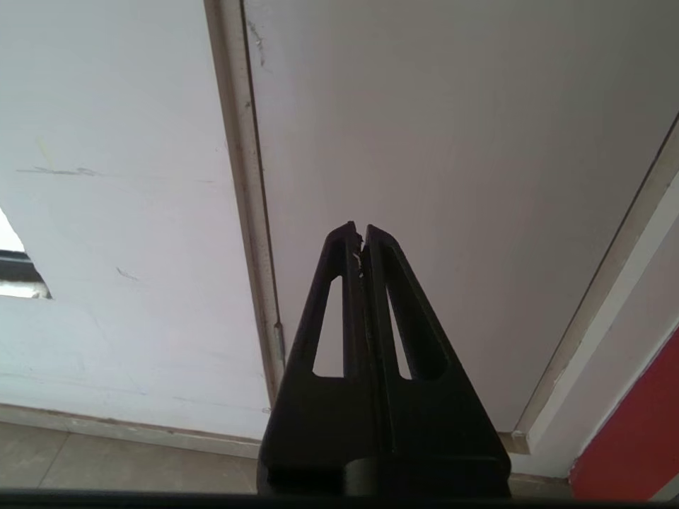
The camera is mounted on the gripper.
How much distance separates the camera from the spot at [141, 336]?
874 millimeters
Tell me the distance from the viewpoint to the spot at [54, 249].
749 millimeters
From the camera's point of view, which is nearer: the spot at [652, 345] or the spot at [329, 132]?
The spot at [329, 132]
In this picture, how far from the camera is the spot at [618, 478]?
798 millimeters
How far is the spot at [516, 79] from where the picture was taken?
537 millimeters
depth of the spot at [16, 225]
723 millimeters
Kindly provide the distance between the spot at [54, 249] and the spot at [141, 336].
228 millimeters
